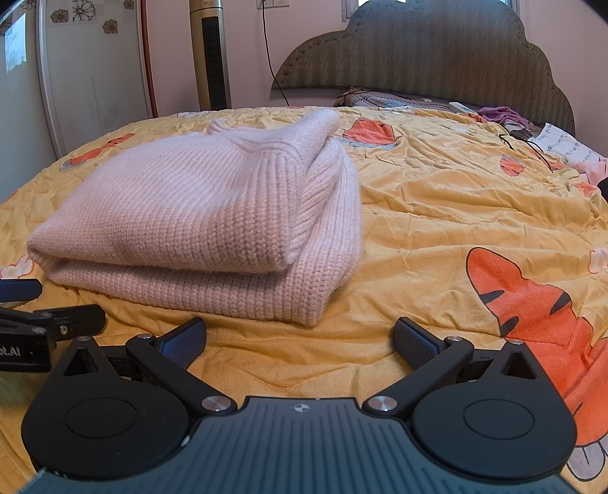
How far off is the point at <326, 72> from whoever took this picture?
About 48.1 in
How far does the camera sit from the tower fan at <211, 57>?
About 33.2 in
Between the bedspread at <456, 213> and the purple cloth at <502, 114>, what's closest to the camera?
The bedspread
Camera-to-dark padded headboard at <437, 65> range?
About 43.7 in
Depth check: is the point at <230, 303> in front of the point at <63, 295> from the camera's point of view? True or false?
True
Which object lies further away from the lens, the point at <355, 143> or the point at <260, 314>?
The point at <355, 143>
